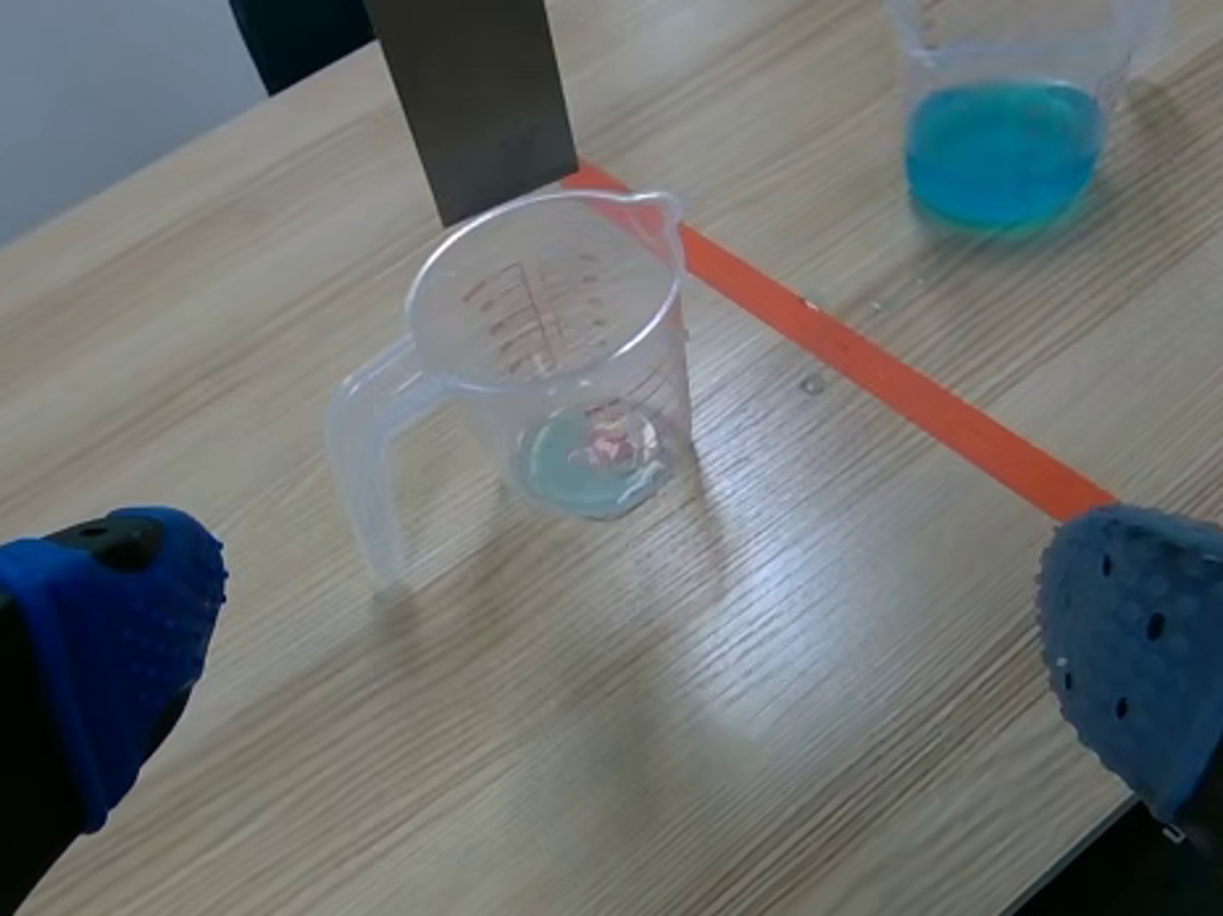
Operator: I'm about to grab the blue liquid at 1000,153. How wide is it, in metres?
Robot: approx. 0.072 m
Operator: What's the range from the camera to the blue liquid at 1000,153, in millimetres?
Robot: approx. 403 mm
